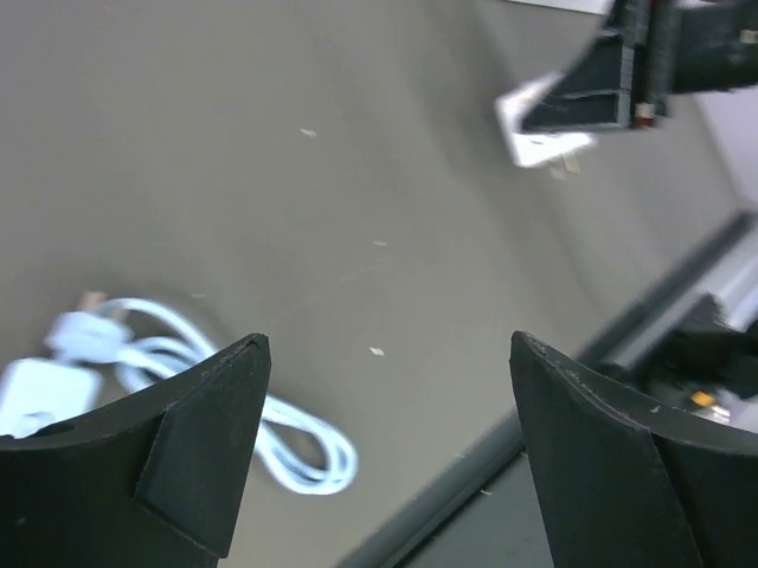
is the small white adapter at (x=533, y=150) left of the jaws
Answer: No.
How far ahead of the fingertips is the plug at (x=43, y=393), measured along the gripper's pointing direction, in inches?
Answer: Around 1.5 in.
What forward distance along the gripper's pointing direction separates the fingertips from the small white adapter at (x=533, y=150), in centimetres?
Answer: Around 26.4 cm.
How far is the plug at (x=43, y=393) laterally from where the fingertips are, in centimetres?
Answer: 19.7 cm left.
